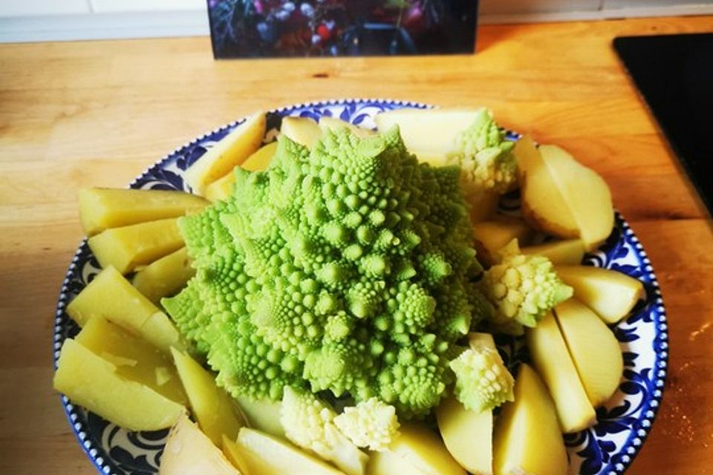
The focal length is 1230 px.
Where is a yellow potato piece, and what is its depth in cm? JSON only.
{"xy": [111, 391], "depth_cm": 56.9}
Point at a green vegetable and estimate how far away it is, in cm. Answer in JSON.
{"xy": [333, 274], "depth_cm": 54.9}
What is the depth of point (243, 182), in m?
0.601
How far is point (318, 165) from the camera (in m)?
0.563
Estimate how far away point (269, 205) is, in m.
0.574
